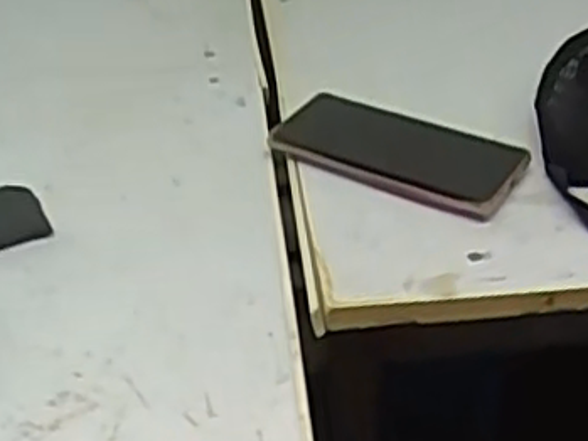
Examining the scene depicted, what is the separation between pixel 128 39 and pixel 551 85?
0.379 m

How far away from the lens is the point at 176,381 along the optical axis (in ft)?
1.714

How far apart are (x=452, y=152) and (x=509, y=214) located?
5.9 cm

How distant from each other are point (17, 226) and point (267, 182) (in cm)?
16.8

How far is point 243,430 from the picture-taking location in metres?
0.495

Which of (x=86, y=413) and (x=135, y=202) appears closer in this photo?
(x=86, y=413)

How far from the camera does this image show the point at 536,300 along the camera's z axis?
22.45 inches

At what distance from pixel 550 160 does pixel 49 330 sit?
1.073 feet

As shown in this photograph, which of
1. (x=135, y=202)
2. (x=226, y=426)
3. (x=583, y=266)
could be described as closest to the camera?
(x=226, y=426)

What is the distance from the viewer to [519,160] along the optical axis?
2.126 feet

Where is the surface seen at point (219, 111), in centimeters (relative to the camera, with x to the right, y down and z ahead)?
(-5.4, -7.9, 73.8)

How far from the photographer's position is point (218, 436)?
49.2 centimetres

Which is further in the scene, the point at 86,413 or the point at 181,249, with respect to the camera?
the point at 181,249

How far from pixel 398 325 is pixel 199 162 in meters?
0.198

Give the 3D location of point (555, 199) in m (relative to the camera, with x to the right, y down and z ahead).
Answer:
(0.164, -0.013, 0.634)

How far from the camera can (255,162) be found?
704 mm

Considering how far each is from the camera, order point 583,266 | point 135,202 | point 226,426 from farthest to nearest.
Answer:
point 135,202 > point 583,266 > point 226,426

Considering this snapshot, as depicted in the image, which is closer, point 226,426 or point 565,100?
point 226,426

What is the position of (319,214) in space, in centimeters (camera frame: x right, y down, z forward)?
(1.6, -0.4, 62.2)

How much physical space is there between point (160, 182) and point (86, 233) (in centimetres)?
6.8

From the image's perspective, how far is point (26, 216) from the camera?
2.017ft

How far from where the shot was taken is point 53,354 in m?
0.544

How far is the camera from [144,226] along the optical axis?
0.646 m
